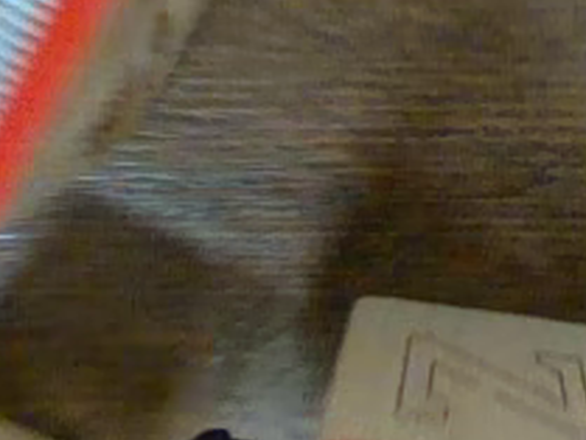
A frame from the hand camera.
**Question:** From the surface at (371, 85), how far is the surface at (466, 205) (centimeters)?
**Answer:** About 1.7 centimeters.

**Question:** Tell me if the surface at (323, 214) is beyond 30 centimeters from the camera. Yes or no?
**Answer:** No.

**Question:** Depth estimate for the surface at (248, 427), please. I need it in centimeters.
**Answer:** About 11.4 centimeters.

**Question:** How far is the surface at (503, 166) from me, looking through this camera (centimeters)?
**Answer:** About 9.8 centimeters.

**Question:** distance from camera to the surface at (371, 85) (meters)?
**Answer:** About 0.099 meters.

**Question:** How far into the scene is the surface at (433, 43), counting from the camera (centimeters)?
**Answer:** About 9.6 centimeters.

